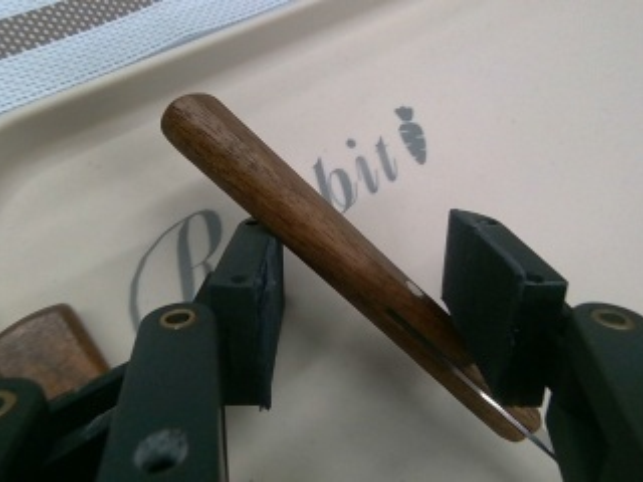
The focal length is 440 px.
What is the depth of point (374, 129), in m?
0.13
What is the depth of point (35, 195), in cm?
10.2
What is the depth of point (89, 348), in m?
0.09
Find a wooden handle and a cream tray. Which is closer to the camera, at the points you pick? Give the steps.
Wooden handle: at (298, 201), depth: about 8.2 cm
Cream tray: at (599, 151), depth: about 15.9 cm
Depths: 8.2 < 15.9
Closer to the camera: wooden handle
